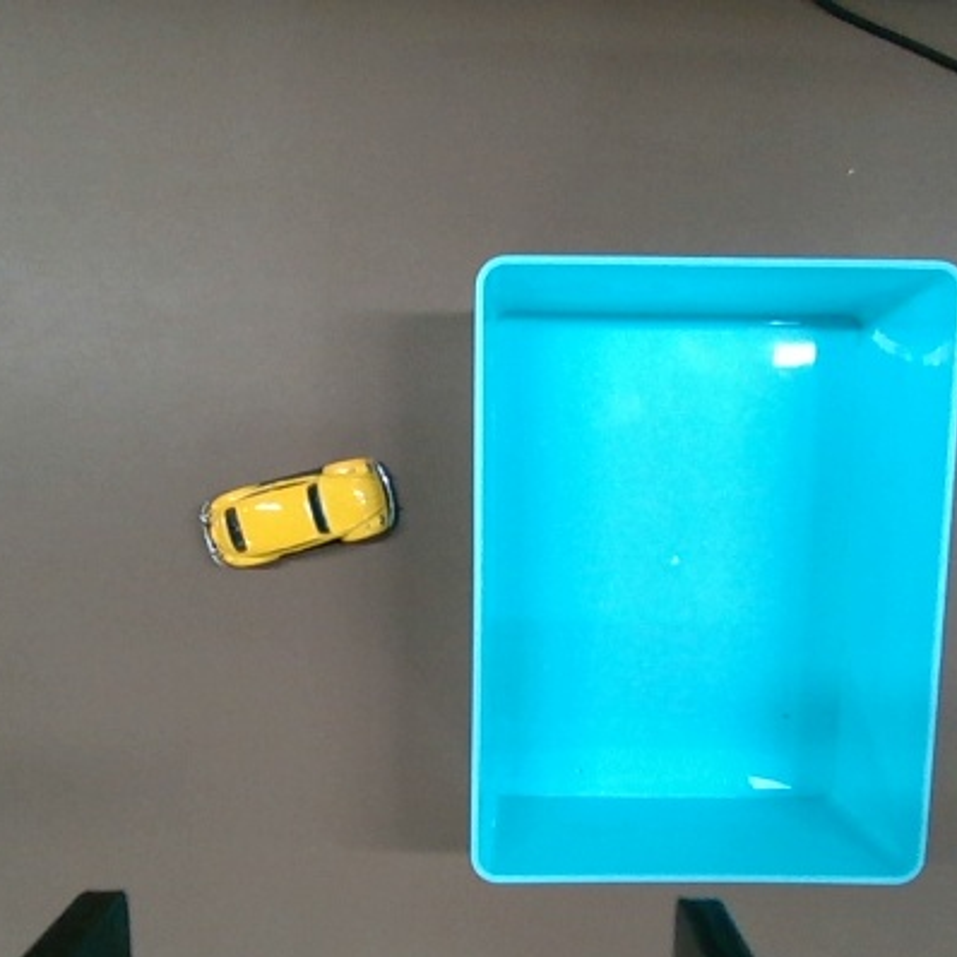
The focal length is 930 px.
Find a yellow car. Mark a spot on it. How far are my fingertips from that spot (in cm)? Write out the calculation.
Where the fingertips would meet: at (410, 919), depth ~ 16.4 cm
Yellow car: at (265, 522), depth ~ 53.5 cm
Ahead = object depth - fingertip depth = 53.5 - 16.4 = 37.1 cm
Right of the fingertips ~ -10.8 cm
Down from the fingertips ~ -9.3 cm
Total distance = sqrt(ahead**2 + right**2 + down**2) = sqrt(37.1**2 + (-10.8)**2 + (-9.3)**2) = 39.7 cm
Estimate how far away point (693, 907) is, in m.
0.141
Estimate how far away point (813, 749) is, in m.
0.573
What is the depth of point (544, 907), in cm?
59.8
